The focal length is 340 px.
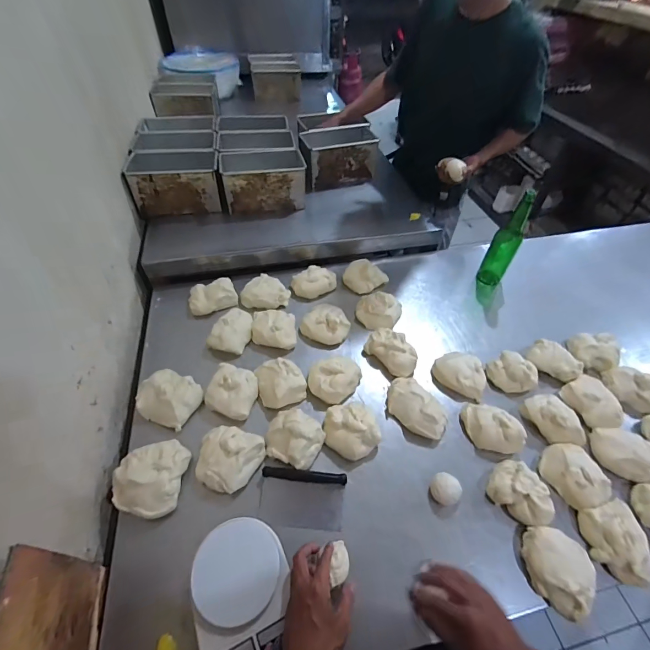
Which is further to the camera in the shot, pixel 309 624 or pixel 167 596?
pixel 167 596

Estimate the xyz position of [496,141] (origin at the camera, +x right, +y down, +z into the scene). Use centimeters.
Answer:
(57.2, -61.3, 114.1)

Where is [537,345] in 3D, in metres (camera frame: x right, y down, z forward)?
(0.528, 0.051, 0.848)

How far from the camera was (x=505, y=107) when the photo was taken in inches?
41.51

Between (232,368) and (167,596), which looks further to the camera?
(232,368)

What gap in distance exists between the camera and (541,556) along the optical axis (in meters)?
0.567

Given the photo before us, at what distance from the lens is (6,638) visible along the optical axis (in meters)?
0.366

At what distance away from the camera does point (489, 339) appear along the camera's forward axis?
908 mm

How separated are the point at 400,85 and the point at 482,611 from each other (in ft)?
4.989

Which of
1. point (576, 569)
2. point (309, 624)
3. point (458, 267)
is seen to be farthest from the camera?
point (458, 267)

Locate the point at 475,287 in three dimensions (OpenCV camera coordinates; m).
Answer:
(0.458, -0.115, 1.036)

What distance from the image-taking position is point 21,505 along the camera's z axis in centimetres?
49.0

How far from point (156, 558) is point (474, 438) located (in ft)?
2.102

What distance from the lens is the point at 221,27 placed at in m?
1.952

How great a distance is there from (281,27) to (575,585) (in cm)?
268.9

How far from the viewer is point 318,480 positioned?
2.119ft

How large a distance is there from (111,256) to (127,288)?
100 mm

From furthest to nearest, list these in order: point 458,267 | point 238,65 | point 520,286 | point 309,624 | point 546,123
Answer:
1. point 546,123
2. point 238,65
3. point 520,286
4. point 458,267
5. point 309,624

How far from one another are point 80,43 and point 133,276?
585 mm

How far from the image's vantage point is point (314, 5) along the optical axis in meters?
1.958

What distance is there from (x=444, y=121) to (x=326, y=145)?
0.388 meters

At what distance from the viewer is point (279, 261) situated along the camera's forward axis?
3.535 ft

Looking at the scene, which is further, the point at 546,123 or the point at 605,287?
the point at 546,123
